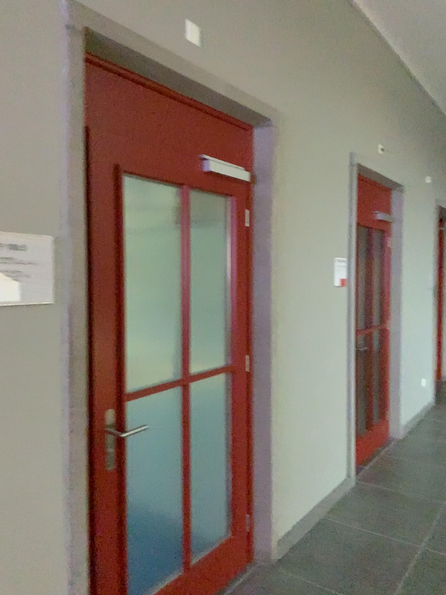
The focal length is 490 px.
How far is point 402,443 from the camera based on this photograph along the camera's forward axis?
4551 mm

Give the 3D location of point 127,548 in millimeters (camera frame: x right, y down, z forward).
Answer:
(-375, 1023, 1961)

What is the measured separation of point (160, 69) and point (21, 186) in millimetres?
809

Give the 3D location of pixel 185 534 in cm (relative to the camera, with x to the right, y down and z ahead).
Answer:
(-16, 111, 225)

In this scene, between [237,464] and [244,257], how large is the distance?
1152 mm

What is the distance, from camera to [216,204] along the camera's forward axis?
2.75m

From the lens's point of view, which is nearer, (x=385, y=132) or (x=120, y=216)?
(x=120, y=216)

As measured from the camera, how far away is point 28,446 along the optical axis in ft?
4.90

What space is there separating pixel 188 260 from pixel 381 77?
3000 millimetres

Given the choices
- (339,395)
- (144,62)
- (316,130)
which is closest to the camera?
(144,62)

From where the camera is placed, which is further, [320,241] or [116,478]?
[320,241]

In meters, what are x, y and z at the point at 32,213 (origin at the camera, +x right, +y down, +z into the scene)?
(-0.57, -0.23, 1.49)

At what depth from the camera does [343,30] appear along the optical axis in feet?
11.4

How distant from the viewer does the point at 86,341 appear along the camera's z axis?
1665mm

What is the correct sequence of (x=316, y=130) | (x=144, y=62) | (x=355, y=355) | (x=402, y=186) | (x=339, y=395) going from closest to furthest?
1. (x=144, y=62)
2. (x=316, y=130)
3. (x=339, y=395)
4. (x=355, y=355)
5. (x=402, y=186)

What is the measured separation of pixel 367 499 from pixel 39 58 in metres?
3.30

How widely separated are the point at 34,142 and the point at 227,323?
1.55 metres

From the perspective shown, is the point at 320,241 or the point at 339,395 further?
the point at 339,395

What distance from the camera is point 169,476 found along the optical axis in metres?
2.18

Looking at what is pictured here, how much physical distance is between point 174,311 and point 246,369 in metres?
0.71

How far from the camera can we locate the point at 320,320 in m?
3.29

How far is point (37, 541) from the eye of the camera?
1531mm

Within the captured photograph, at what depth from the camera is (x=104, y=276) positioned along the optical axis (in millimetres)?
1816
